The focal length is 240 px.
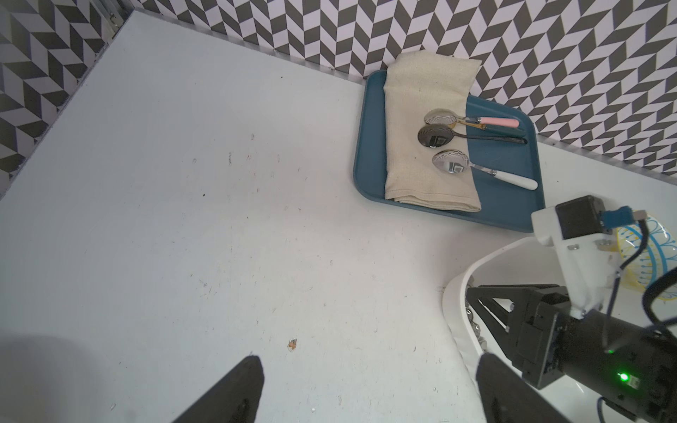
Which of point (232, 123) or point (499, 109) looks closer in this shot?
point (232, 123)

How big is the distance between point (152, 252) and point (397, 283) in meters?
0.297

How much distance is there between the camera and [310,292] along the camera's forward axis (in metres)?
0.290

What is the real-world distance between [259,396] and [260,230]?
227 mm

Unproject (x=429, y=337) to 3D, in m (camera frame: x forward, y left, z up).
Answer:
(0.298, -0.100, -0.140)

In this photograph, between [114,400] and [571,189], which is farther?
[571,189]

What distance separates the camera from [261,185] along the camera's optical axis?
0.321 m

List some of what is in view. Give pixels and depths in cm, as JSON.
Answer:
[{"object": "folded cloth", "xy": [408, 130], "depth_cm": 37.2}, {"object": "blue tray", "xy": [370, 172], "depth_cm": 35.3}]

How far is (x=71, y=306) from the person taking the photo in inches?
9.56

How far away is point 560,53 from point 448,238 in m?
0.313

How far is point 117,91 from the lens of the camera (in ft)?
1.072

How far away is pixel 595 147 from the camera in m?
0.478

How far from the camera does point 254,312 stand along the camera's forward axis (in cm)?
27.1

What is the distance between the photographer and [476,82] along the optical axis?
404mm

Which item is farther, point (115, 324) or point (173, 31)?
point (173, 31)

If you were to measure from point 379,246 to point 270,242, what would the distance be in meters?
0.143

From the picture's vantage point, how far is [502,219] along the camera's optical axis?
1.219 feet

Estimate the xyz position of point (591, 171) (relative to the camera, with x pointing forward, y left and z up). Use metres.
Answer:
(0.455, -0.466, 0.087)
